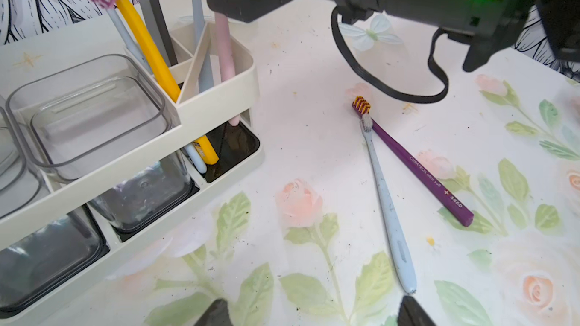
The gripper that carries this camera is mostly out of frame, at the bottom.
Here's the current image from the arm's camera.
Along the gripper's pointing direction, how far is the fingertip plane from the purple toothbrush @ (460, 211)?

~16.6 centimeters

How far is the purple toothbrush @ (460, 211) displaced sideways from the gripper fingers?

right by 14.2 centimeters

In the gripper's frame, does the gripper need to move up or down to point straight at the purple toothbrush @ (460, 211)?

down

